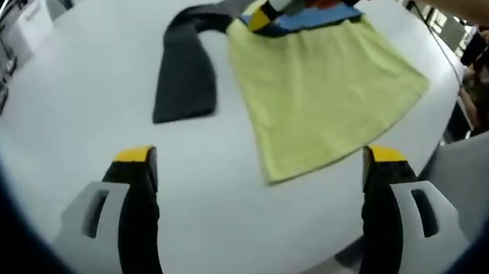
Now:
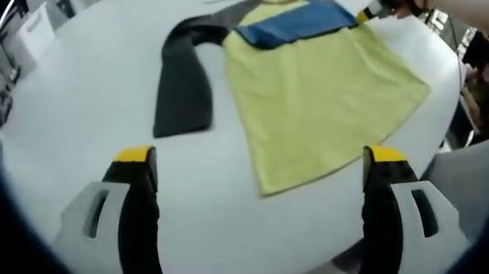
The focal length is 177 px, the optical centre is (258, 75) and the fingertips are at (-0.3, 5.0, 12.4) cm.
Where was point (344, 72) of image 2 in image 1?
[346, 62]
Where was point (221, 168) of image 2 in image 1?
[226, 154]
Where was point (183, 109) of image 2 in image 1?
[185, 94]
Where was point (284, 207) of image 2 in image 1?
[290, 196]
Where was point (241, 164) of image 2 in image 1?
[246, 150]
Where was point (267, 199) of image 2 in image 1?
[273, 187]
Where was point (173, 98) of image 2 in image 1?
[175, 83]
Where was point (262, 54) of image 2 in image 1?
[265, 42]
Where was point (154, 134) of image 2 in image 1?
[154, 120]
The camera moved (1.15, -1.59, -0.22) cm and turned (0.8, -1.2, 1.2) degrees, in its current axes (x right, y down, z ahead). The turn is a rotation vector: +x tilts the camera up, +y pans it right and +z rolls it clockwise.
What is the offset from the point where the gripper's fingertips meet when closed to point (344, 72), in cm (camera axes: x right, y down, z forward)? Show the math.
Same point in image 1: (346, 62)
Lens distortion: too large to triangulate
Depth by eye: about 26.2 cm
Right of the camera: about 13.9 cm
Down from the camera: about -0.4 cm
Offset = (right, down, depth) - fingertips = (13.9, -0.4, 26.2) - (-0.3, 5.0, 12.4) = (14.2, -5.4, 13.8) cm
Would closing now pinch that exact spot? no
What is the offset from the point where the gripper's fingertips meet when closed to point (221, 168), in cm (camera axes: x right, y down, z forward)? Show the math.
Same point in image 1: (226, 154)
Lens distortion: too large to triangulate
Depth by eye: about 17.1 cm
Right of the camera: about -4.0 cm
Down from the camera: about 10.2 cm
Offset = (right, down, depth) - fingertips = (-4.0, 10.2, 17.1) - (-0.3, 5.0, 12.4) = (-3.7, 5.2, 4.7) cm
Would closing now pinch that exact spot? no
